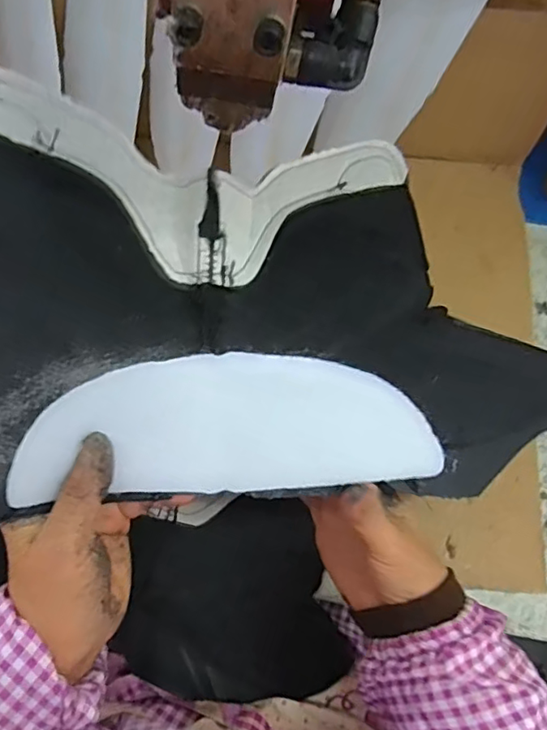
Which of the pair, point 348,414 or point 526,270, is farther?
point 526,270

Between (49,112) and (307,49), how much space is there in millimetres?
146

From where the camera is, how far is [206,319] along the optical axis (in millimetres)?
305

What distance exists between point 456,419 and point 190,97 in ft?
0.678

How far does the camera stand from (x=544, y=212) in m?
0.594

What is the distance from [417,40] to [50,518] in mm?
437

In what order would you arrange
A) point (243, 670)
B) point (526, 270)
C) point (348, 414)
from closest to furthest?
1. point (348, 414)
2. point (243, 670)
3. point (526, 270)

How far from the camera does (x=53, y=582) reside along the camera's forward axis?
0.815ft

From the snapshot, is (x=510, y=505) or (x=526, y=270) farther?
(x=526, y=270)

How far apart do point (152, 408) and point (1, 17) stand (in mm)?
389

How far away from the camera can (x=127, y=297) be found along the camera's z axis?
0.963ft

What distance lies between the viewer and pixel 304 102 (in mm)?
499

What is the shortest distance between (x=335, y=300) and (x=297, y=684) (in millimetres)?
290

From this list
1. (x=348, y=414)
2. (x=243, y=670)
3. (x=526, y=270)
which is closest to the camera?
(x=348, y=414)

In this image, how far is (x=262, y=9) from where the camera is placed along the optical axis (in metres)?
0.171

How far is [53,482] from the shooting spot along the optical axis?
267 mm

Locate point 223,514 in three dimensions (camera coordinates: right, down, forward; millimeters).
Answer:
(-40, 116, 429)

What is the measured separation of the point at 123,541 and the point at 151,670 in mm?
159

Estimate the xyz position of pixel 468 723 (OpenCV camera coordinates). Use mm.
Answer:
(100, 187, 295)

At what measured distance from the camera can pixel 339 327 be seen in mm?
327

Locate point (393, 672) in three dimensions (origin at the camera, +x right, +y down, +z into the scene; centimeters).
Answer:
(6.6, 17.3, 31.3)

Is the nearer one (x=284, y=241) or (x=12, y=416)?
(x=12, y=416)

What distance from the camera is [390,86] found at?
0.496 metres
